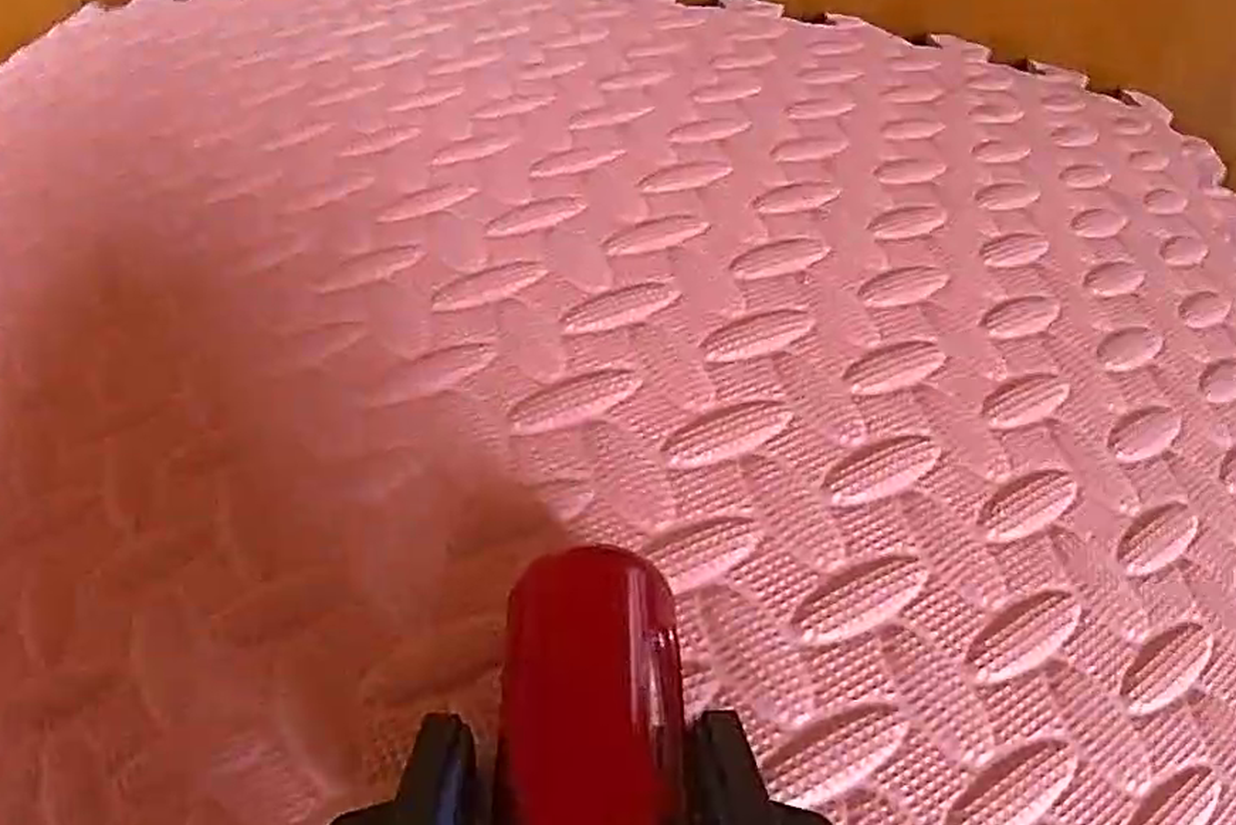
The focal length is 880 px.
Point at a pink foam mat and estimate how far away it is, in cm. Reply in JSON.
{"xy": [741, 371], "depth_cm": 18.4}
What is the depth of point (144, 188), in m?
0.24
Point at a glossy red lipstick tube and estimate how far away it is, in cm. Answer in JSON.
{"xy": [582, 793], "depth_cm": 10.3}
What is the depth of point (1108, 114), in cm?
28.2
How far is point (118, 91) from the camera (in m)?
0.30
